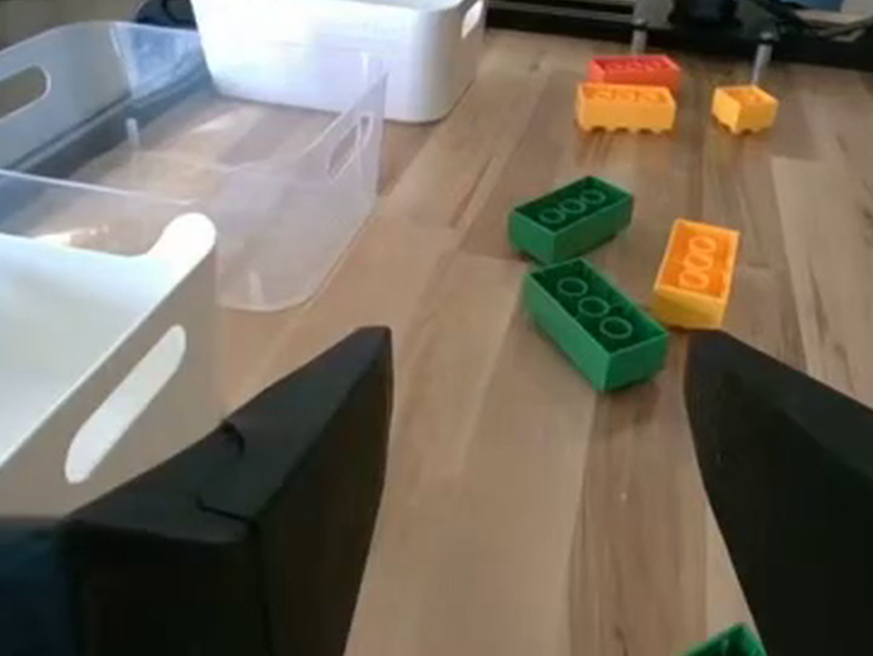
Centring the green block at (613, 342) horizontally in the photo means moving it to the left.
Toward the white bin at (414, 27), the green block at (613, 342) must move in the image in this vertical direction: up.
In this photo, the way the green block at (613, 342) must go, left or right, to reach the white bin at (414, 27) is left.
The depth of the white bin at (414, 27) relative to the green block at (613, 342), from the camera's perspective: farther.
